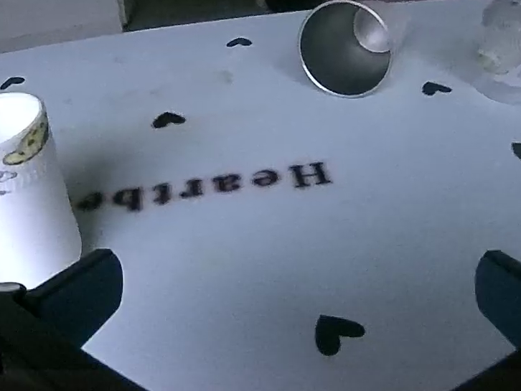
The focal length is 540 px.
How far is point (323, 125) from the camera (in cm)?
41.7
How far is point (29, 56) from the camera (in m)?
0.591
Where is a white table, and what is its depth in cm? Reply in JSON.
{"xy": [372, 217], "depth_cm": 32.0}
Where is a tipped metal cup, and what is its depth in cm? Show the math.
Position in the image: (347, 59)
Edge pixels: (341, 97), (350, 0)
Span in pixels = √((350 − 341)² + (97 − 0)²) = 97 px
Real span ≈ 8.3 cm
Distance = focal length × real span / span in pixels = 540 × 8.3 / 97 = 46.2 cm
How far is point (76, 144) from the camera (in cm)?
40.7
